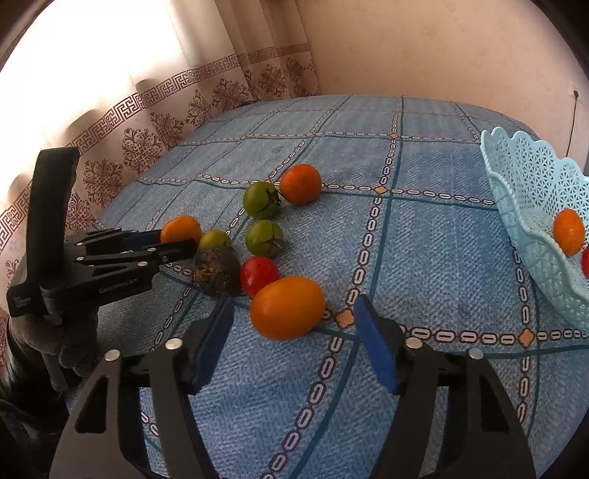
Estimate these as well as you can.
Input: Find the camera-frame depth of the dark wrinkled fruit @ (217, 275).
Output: The camera sees the dark wrinkled fruit @ (217, 275) at a depth of 14.5 centimetres.
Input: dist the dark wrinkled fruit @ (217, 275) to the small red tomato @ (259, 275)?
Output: The dark wrinkled fruit @ (217, 275) and the small red tomato @ (259, 275) sit about 2.9 centimetres from each other.
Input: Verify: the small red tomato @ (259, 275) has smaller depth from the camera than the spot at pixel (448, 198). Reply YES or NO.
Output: YES.
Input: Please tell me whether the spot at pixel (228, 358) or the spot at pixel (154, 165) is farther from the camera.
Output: In terms of distance to the camera, between the spot at pixel (228, 358) and the spot at pixel (154, 165) the larger belongs to the spot at pixel (154, 165).
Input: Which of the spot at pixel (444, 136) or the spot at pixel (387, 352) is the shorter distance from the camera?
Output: Of the spot at pixel (444, 136) and the spot at pixel (387, 352), the lower depth value goes to the spot at pixel (387, 352).
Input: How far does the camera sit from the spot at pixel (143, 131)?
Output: The spot at pixel (143, 131) is at a depth of 40.4 centimetres.
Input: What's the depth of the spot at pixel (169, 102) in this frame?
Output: The camera's distance to the spot at pixel (169, 102) comes out to 47.1 centimetres.
